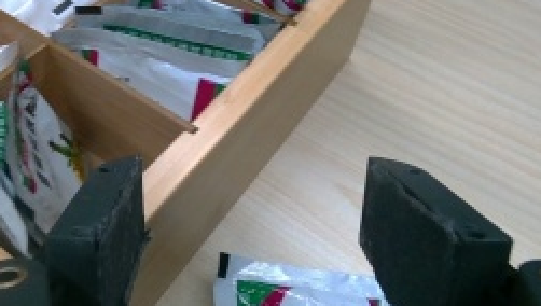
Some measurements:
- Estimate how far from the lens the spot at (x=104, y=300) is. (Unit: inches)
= 2.7
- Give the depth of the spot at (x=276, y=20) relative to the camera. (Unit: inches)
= 7.7
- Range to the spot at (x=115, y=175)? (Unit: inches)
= 3.4
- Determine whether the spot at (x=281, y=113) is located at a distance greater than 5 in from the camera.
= yes
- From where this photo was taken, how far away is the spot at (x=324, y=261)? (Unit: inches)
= 8.6
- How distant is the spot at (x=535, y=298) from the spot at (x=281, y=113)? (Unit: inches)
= 6.2
